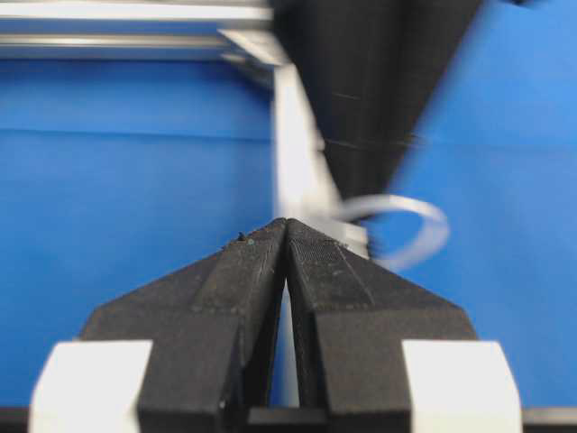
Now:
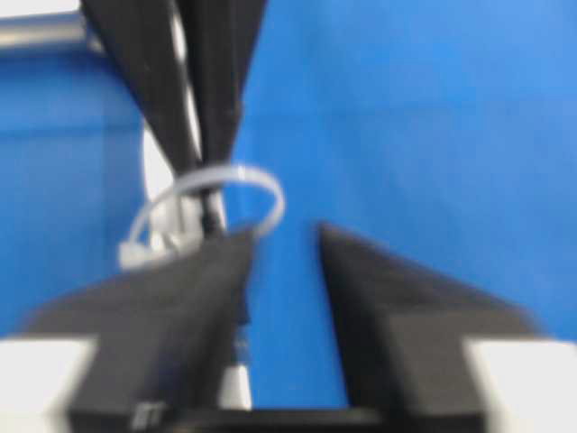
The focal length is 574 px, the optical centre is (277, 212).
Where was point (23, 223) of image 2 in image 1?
[153, 228]
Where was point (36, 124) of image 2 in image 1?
[166, 130]
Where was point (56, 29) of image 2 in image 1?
[190, 36]
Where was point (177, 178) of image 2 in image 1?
[346, 207]
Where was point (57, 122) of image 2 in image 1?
[186, 129]
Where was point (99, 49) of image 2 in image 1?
[228, 59]
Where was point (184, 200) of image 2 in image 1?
[319, 224]
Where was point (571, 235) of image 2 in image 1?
out of view
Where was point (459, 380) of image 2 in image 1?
on the gripper
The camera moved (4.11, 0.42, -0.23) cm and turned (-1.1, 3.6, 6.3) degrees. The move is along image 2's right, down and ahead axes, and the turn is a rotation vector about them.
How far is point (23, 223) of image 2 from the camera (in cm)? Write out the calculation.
Same point in image 1: (153, 228)
Lens distortion: small
Corrected for the turn = (153, 228) rotated by (1.1, -3.6, -6.3) degrees = (117, 233)
Shift in x = 117 − 23 = 94 px
Pixels from centre = 117 − 277 = -160 px
Depth = (focal length × move right − pixels from centre × move ahead) ÷ shift = (574 × 4.11 − (-160) × (-0.23)) ÷ 94 = (2359.14 − 36.8) ÷ 94 = 2322.34 ÷ 94 = 24.7 cm
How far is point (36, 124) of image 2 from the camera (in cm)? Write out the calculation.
Same point in image 1: (166, 130)
Lens distortion: small
Corrected for the turn = (166, 130) rotated by (1.1, -3.6, -6.3) degrees = (119, 132)
Shift in x = 119 − 36 = 83 px
Pixels from centre = 119 − 277 = -158 px
Depth = (focal length × move right − pixels from centre × move ahead) ÷ shift = (574 × 4.11 − (-158) × (-0.23)) ÷ 83 = (2359.14 − 36.34) ÷ 83 = 2322.8 ÷ 83 = 28.0 cm
